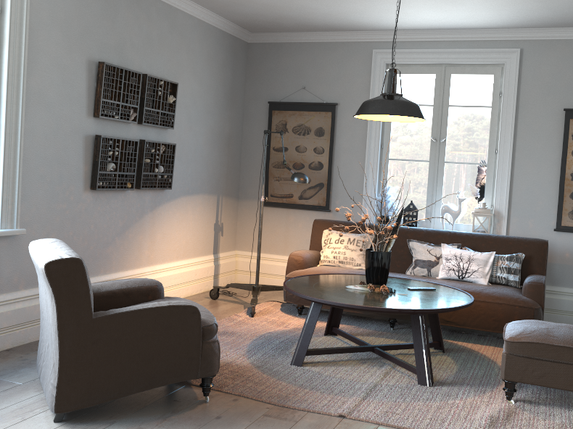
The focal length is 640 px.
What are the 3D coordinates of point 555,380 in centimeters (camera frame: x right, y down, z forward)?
(149, 92, 351)

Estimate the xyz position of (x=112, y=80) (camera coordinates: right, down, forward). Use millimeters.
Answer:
(-1326, -1020, 4944)

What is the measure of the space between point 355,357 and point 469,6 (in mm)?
3041

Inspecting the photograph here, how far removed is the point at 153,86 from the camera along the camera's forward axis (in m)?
5.39

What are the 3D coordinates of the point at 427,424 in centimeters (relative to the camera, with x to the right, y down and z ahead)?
(72, 107, 328)

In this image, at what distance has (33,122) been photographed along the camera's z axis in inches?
170

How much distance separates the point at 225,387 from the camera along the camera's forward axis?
3694 millimetres

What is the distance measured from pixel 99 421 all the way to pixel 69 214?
1.98 metres

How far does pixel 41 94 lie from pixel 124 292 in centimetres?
155

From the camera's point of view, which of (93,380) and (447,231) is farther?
(447,231)

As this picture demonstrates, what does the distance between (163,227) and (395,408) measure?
3.06m

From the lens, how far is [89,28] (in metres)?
4.74

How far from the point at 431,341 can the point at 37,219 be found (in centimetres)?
289

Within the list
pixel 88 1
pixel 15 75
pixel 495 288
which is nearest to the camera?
pixel 15 75

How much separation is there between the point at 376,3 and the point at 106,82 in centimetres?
233

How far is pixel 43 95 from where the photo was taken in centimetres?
438

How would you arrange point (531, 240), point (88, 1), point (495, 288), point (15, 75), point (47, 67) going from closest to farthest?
point (15, 75) → point (47, 67) → point (88, 1) → point (495, 288) → point (531, 240)

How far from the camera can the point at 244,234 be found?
7150mm

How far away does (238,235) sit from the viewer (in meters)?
7.18

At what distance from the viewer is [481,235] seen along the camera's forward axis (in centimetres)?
561

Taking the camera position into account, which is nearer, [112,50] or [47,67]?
[47,67]

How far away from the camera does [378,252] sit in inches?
171

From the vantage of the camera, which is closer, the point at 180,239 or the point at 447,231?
the point at 447,231
